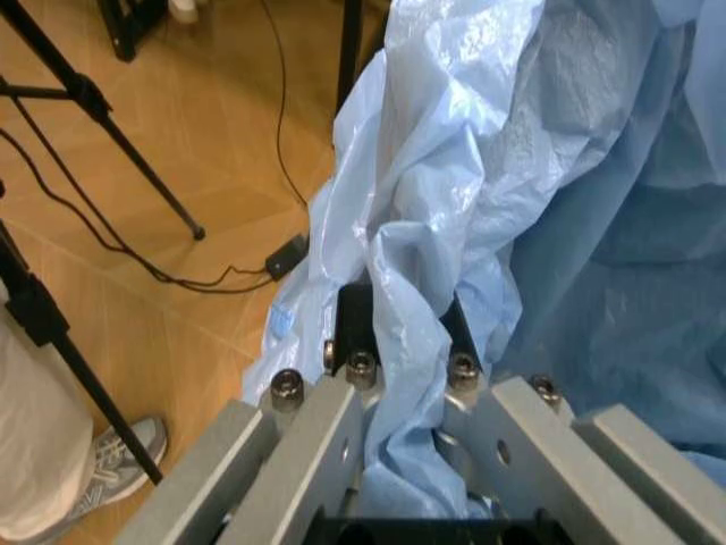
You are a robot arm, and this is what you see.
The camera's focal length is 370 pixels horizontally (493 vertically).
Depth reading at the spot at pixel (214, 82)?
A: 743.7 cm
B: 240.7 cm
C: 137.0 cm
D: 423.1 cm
C
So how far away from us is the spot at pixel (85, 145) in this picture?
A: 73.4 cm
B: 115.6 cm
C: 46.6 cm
B
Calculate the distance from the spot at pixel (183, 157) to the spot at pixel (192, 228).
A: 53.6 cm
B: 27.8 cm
B
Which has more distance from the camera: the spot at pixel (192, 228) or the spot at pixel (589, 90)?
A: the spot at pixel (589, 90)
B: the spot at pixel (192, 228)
B
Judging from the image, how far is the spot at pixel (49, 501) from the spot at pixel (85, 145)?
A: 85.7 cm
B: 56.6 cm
A
